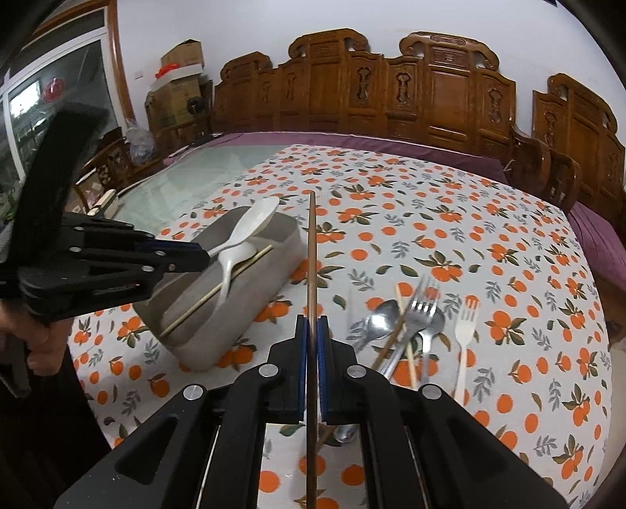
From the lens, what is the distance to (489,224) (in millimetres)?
334

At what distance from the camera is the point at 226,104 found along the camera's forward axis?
1.537 m

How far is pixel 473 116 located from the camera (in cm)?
79.2

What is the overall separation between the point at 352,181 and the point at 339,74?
1.064 m

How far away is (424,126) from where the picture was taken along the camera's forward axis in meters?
0.961

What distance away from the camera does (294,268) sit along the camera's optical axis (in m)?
0.296

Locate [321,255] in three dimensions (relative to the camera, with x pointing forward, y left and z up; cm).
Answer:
(31.8, -1.3, 1.1)

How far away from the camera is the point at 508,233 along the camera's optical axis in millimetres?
312

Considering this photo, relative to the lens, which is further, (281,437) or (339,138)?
(339,138)

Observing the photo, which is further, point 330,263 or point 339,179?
point 339,179

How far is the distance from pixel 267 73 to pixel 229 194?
1.382 m

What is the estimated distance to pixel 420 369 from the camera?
0.192 m

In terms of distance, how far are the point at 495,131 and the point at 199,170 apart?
1.282 metres

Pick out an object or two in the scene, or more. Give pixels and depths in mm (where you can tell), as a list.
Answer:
- orange-print tablecloth (391, 204): 397 mm
- white plastic fork (468, 333): 207 mm
- dark wooden chopstick (312, 251)
- steel fork (421, 309): 222 mm

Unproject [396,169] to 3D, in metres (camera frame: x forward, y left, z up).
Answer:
(0.507, -0.197, 0.221)

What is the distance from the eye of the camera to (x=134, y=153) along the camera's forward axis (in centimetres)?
137.2

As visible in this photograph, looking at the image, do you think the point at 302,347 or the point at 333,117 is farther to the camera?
the point at 333,117

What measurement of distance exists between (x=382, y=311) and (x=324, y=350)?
15.4cm
